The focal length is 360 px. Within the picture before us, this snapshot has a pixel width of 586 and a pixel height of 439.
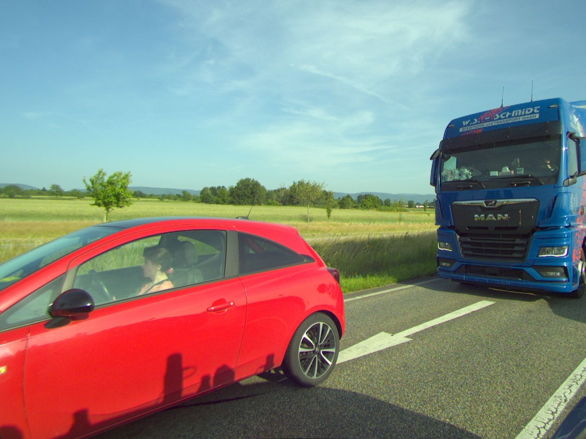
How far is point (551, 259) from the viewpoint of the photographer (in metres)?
6.17

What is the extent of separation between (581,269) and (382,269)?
4.65 meters

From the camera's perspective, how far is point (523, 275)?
6627 mm

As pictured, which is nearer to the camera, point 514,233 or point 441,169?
point 514,233

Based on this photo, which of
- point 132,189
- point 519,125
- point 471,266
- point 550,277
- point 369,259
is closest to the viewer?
point 550,277

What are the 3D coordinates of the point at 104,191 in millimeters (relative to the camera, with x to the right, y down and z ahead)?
(-12244, -1787, 24092)

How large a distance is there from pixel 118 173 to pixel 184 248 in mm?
24971

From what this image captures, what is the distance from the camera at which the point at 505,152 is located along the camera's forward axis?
7.87 m

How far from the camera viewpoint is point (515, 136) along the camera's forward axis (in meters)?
6.57

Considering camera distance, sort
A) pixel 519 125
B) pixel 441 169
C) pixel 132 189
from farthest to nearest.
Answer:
pixel 132 189 > pixel 441 169 > pixel 519 125

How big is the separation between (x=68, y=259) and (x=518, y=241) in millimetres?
7086

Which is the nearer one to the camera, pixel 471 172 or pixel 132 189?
pixel 471 172

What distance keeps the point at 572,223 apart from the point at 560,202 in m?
0.58

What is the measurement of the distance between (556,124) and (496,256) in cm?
249

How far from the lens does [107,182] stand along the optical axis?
2506cm

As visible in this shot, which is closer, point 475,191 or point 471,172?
point 475,191

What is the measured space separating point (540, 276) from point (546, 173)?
5.74ft

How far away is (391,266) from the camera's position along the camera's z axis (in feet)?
36.4

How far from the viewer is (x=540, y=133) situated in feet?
21.0

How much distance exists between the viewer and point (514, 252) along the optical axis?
6.60 m

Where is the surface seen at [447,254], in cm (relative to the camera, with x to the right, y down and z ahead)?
(323, 71, 752)

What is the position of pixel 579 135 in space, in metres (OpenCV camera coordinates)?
(5.49, -1.55, 6.77)

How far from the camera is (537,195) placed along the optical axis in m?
6.28
